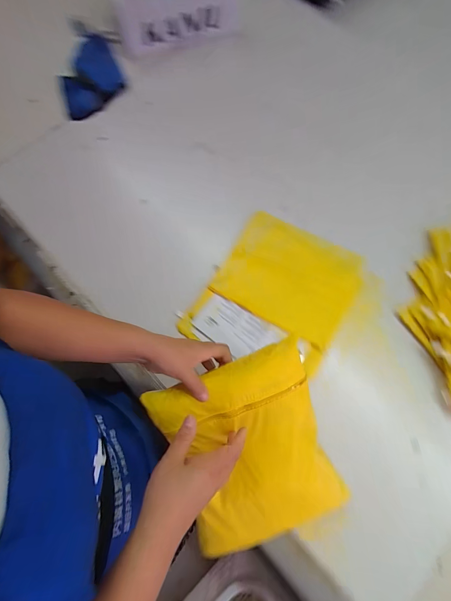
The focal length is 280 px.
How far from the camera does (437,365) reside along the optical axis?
504 mm

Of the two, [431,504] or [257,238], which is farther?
[257,238]

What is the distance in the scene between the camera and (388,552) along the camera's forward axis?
415 mm

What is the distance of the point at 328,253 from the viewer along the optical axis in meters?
0.593

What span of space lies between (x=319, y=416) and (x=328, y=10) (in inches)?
48.79

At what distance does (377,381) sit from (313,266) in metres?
0.257

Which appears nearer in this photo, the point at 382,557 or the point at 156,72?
the point at 382,557

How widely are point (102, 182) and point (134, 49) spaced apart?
1.308 feet

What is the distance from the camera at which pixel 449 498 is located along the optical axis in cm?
43.8

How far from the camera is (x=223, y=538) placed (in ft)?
1.340

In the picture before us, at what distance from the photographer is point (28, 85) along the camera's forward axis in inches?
27.29

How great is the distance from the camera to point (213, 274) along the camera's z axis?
591mm

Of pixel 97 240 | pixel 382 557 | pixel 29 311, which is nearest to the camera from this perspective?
pixel 29 311

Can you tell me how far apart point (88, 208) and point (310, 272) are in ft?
2.402

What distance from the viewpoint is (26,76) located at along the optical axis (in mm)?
682

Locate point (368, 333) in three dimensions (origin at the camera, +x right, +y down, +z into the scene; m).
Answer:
(0.279, 0.065, 0.539)

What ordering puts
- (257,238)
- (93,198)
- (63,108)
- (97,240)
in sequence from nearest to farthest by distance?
(257,238) → (63,108) → (93,198) → (97,240)

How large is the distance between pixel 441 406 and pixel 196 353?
0.452 meters

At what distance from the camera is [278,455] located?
39.8 cm

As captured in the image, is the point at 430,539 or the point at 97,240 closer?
the point at 430,539

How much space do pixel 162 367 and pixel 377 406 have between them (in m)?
0.413

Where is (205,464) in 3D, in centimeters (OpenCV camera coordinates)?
(-2.2, 18.5, 31.0)

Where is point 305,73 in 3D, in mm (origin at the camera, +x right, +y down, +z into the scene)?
(322, -909, 1102)
